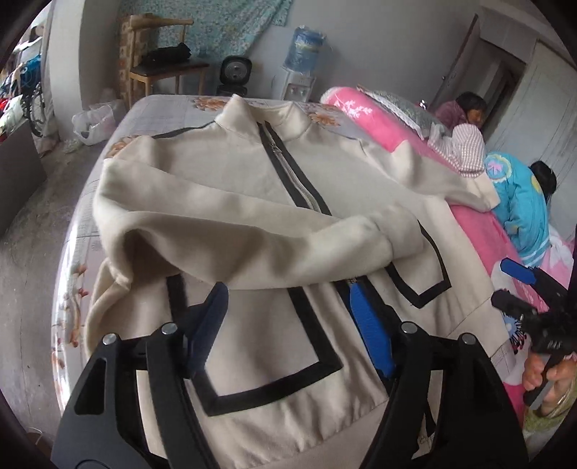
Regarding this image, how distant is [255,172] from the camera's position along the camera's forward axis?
0.870 ft

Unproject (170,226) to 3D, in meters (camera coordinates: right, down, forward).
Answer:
(-0.075, -0.002, 0.124)

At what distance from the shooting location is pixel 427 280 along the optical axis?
0.233m

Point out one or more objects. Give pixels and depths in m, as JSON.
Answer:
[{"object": "bed", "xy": [158, 112], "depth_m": 0.343}, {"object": "cream jacket", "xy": [252, 201], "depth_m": 0.208}]

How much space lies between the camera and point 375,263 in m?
0.199

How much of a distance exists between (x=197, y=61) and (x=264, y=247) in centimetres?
139.6

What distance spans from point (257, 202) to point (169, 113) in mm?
323

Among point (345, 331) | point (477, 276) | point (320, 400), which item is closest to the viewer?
point (320, 400)

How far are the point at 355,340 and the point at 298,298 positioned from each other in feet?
0.216

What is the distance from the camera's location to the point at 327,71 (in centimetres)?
166.6

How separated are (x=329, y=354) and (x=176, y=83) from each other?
173.0 cm

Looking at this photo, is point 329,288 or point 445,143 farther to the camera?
point 445,143

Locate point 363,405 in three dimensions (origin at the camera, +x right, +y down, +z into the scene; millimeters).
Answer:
(60, 144, 132)

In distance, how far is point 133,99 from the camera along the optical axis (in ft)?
3.294

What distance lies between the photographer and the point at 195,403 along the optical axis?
107mm

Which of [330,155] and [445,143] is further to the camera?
[445,143]

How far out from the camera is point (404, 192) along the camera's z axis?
35.2cm

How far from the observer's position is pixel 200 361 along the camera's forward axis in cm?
6.5
